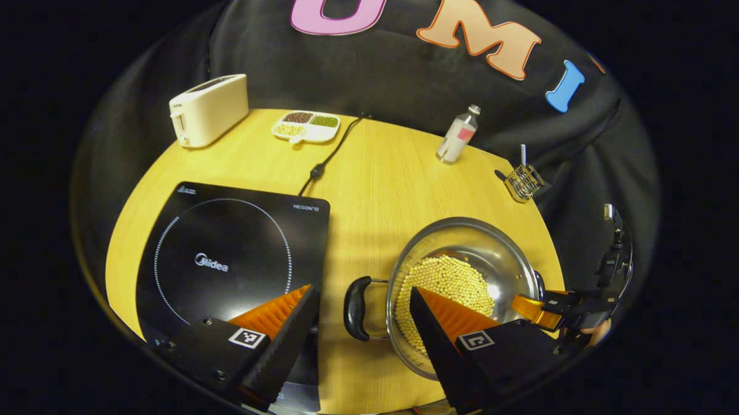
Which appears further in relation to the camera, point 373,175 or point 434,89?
point 434,89

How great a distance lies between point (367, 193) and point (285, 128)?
0.884ft

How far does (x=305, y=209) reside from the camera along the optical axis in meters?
0.226

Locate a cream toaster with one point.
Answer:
(209, 110)

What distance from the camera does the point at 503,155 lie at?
0.592 metres

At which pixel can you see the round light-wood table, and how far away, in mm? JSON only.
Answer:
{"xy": [377, 181], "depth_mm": 361}

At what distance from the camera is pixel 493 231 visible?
25.3 cm

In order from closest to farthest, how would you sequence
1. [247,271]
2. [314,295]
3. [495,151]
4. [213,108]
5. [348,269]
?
[314,295]
[247,271]
[348,269]
[213,108]
[495,151]

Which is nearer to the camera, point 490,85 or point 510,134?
point 490,85

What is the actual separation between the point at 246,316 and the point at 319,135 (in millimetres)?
413

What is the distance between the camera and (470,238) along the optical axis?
0.858 ft

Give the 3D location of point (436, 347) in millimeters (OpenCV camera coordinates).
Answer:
(38, 88, 79)

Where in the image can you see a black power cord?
(334, 151)

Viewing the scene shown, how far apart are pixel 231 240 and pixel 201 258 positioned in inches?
1.73

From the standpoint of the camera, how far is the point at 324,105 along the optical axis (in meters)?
0.503

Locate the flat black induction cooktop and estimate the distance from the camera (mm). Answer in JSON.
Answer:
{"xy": [228, 261], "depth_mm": 158}

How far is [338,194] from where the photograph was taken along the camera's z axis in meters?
0.320

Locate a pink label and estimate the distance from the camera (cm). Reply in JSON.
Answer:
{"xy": [466, 135], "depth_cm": 39.0}

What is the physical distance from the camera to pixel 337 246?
0.844ft

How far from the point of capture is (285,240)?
0.194 metres

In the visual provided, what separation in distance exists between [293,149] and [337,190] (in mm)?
155

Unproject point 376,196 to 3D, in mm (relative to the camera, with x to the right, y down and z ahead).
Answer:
(12, -20, 335)

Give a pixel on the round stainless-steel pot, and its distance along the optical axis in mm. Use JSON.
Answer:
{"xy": [464, 255], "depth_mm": 267}
